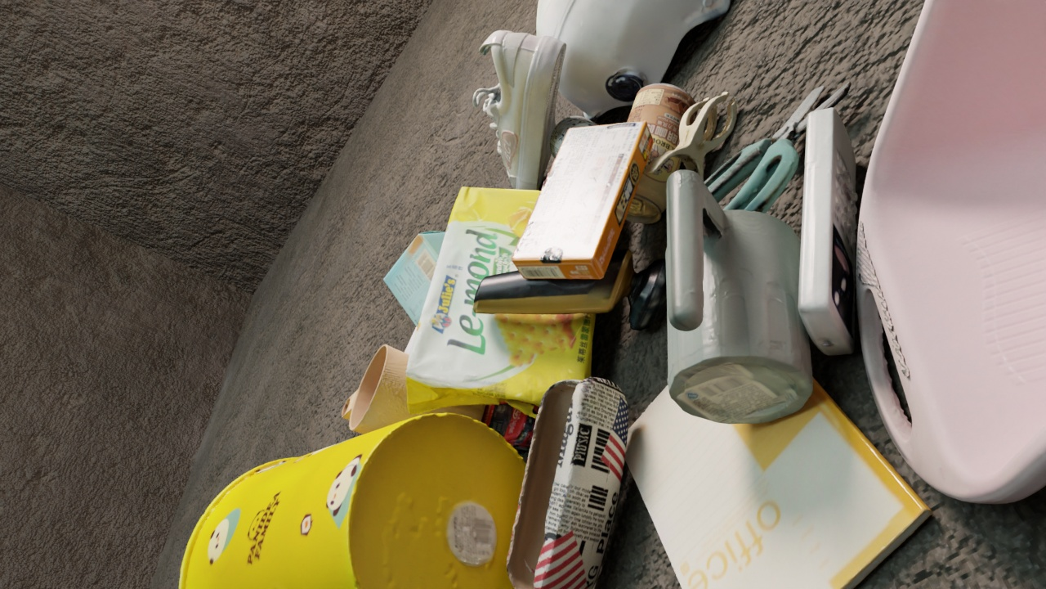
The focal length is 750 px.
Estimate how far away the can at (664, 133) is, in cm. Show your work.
Opposite edges: (666, 83), (641, 223)
Physical size ≈ 12.8 cm
Size in pixels = √((666 - 641)² + (223 - 83)²) = 142 px
Depth = focal length · physical size / size in pixels = 750 · 12.8 / 142 = 67.6 cm
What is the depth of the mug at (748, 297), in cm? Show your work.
Opposite edges: (692, 170), (697, 417)
Physical size ≈ 14.4 cm
Size in pixels = √((697 - 692)² + (417 - 170)²) = 247 px
Depth = focal length · physical size / size in pixels = 750 · 14.4 / 247 = 43.7 cm
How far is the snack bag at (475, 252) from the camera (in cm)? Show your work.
Opposite edges: (525, 190), (525, 413)
Physical size ≈ 20.5 cm
Size in pixels = 413 - 190 = 223 px
Depth = focal length · physical size / size in pixels = 750 · 20.5 / 223 = 68.9 cm
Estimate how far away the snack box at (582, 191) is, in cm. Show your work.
Opposite edges: (612, 124), (553, 279)
Physical size ≈ 13.6 cm
Size in pixels = √((612 - 553)² + (279 - 124)²) = 166 px
Depth = focal length · physical size / size in pixels = 750 · 13.6 / 166 = 61.4 cm
